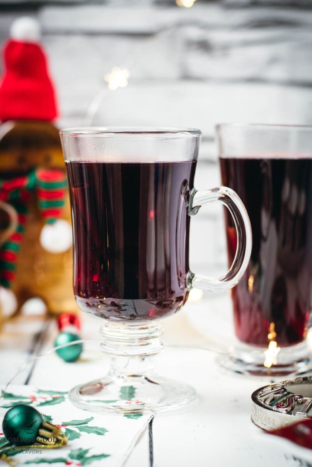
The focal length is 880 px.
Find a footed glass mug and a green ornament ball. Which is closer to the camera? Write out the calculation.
Footed glass mug: pixel (137, 251), depth ~ 46.4 cm
Green ornament ball: pixel (69, 350), depth ~ 53.5 cm
Depths: 46.4 < 53.5
Closer: footed glass mug
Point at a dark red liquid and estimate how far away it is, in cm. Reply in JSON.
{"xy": [131, 237], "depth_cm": 46.3}
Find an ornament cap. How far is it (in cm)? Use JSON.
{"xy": [51, 435], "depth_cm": 41.5}
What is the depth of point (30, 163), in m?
0.646
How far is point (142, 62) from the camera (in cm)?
76.6
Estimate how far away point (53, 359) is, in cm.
54.8
